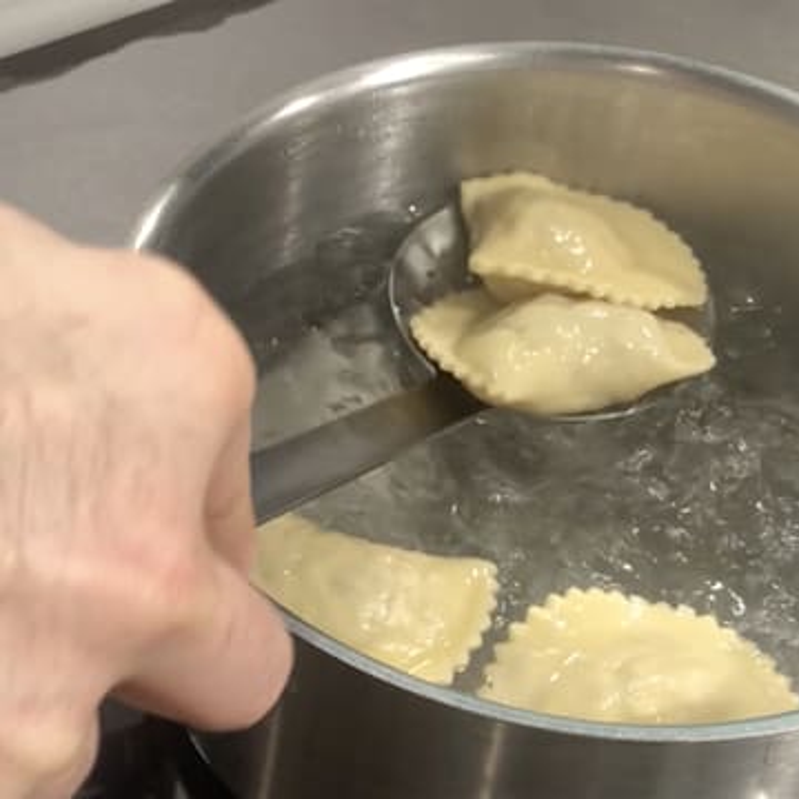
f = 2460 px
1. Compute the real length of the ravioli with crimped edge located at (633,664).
68mm.
